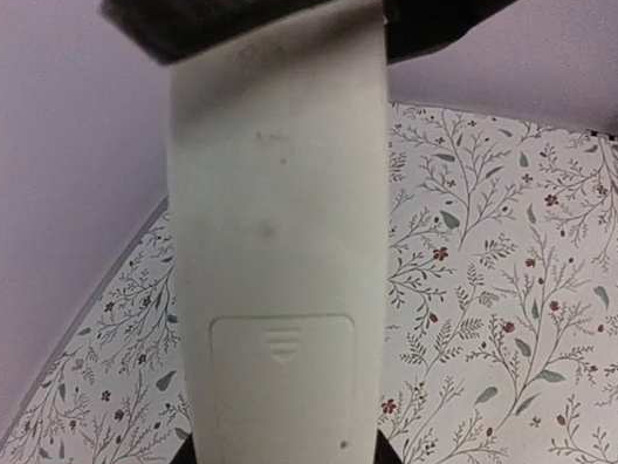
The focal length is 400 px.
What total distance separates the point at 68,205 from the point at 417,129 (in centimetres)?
54.3

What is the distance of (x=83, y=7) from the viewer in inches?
18.47

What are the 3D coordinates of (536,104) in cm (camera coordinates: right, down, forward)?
(35.6, -19.8, 53.5)

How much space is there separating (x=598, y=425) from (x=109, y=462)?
531 mm

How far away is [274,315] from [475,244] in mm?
420

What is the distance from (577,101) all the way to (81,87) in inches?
29.49

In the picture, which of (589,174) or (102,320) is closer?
(589,174)

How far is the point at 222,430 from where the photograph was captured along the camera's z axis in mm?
63

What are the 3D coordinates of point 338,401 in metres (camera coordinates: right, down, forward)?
(0.005, 0.028, 0.063)

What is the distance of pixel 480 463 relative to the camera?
0.291 metres

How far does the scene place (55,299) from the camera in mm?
535

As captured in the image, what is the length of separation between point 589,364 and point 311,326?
38.5 centimetres

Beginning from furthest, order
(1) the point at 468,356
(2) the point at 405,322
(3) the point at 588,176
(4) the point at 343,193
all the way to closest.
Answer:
1. (3) the point at 588,176
2. (2) the point at 405,322
3. (1) the point at 468,356
4. (4) the point at 343,193

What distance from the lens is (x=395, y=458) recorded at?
0.260 ft

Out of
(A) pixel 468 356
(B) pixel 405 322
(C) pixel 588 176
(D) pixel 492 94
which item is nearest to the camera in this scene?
(A) pixel 468 356

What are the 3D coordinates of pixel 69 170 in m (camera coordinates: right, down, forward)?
(-0.358, -0.095, 0.522)

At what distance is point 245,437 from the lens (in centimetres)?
6.3

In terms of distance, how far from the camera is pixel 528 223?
16.69 inches

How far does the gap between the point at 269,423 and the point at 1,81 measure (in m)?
0.577

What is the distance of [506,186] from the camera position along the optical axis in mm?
465

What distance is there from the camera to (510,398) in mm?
318

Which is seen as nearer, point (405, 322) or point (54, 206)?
point (405, 322)

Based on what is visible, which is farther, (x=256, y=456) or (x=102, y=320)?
(x=102, y=320)
